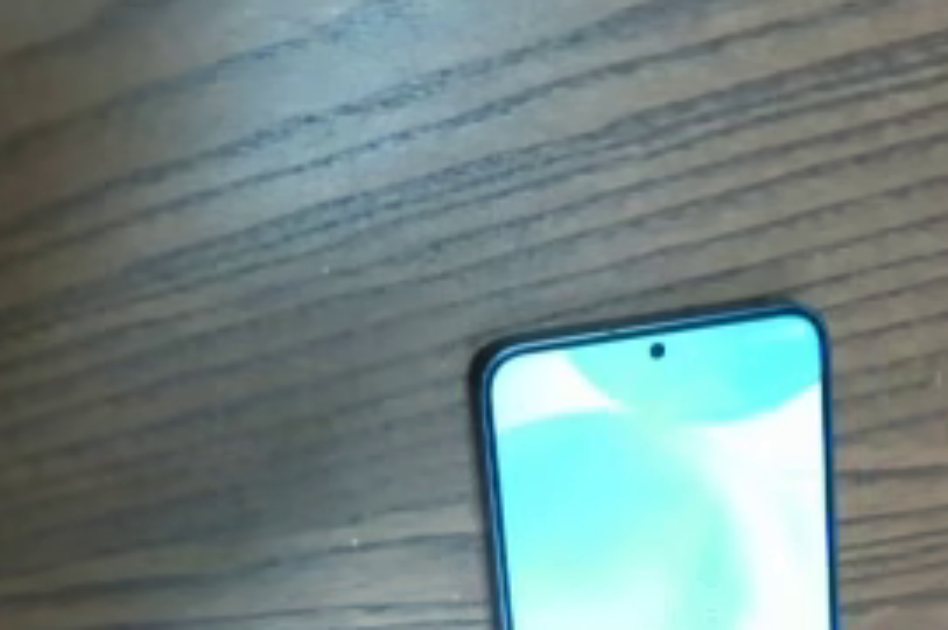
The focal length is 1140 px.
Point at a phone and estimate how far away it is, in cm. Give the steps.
Pixel: (652, 421)
Opposite edges: (502, 627), (834, 616)
Apparent size = √((834 − 502)² + (627 − 616)²) = 332 px
Actual size ≈ 7.5 cm
Distance = focal length × actual size ÷ apparent size = 1140 × 7.5 ÷ 332 = 25.8 cm
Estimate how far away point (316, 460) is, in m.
0.239
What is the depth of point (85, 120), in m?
0.221
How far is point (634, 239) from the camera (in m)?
0.239
